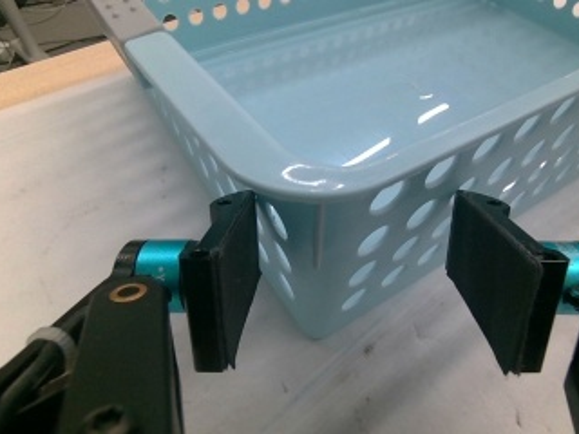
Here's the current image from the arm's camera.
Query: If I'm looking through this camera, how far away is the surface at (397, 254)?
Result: 110 mm.
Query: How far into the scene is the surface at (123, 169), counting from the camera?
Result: Around 183 mm.
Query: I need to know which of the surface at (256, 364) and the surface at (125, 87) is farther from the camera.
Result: I think the surface at (125, 87).
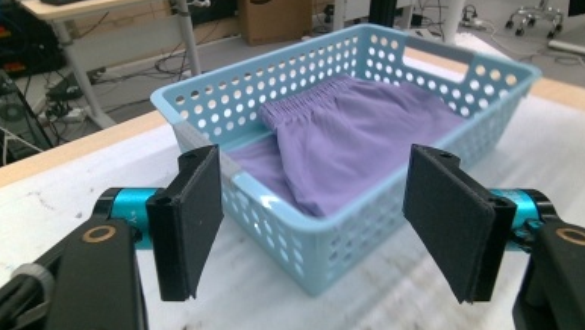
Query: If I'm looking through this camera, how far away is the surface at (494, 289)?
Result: 226 mm.
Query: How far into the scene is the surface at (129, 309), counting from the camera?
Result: Around 49 mm.
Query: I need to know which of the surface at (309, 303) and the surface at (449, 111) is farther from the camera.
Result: I think the surface at (449, 111).
